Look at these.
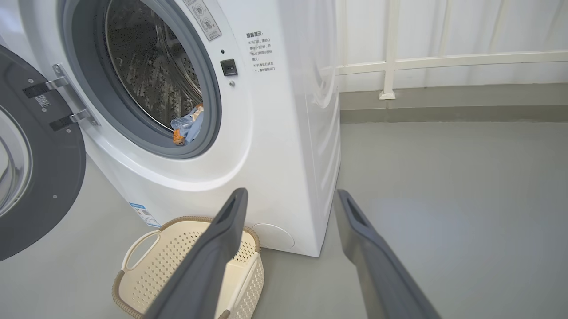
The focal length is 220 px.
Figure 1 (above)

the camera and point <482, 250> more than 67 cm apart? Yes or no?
No
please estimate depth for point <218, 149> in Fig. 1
40.2 cm
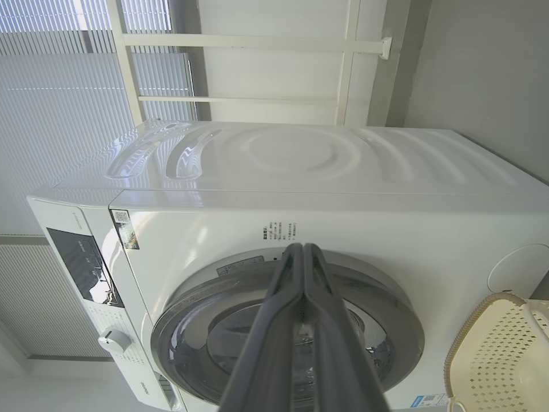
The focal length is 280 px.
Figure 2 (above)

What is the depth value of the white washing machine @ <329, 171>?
44.3 cm
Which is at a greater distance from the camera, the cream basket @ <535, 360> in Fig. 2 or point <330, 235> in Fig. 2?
The cream basket @ <535, 360> in Fig. 2
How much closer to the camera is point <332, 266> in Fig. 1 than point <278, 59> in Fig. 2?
47.2 cm
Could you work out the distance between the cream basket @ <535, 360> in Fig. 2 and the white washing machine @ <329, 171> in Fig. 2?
50.0 cm
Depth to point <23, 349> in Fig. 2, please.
174.1 cm
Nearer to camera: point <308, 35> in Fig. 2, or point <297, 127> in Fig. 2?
Point <297, 127> in Fig. 2
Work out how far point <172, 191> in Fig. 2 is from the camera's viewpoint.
39.8 cm
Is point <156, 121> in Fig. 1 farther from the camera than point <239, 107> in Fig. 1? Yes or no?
Yes
